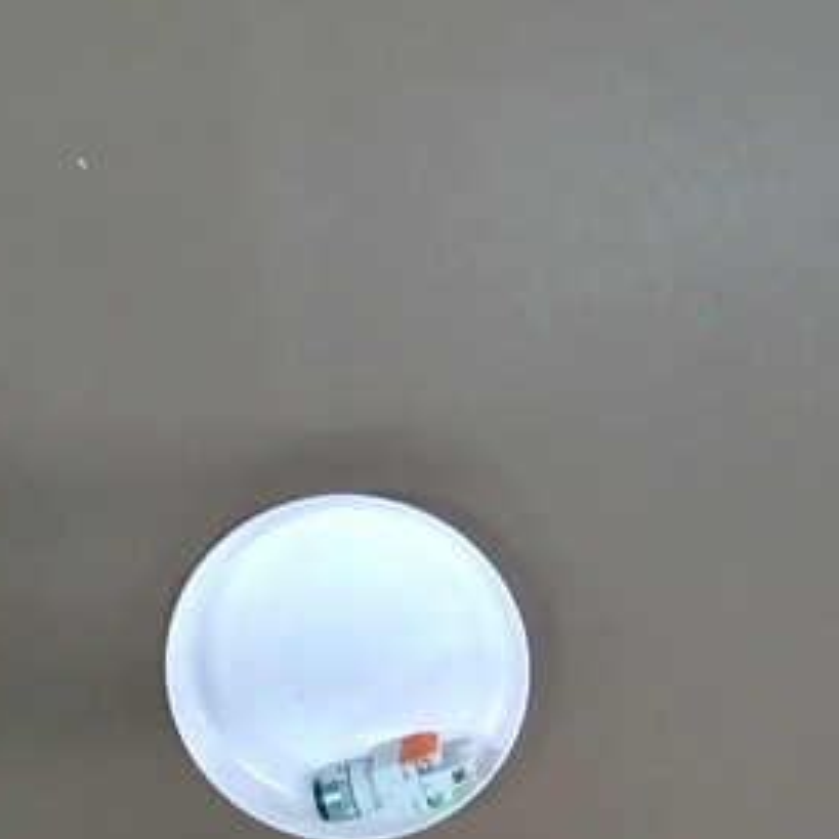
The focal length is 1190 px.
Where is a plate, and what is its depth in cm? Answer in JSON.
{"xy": [339, 628], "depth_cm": 61.3}
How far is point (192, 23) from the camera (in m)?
0.560
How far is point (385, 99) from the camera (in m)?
0.568
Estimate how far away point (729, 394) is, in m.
0.597
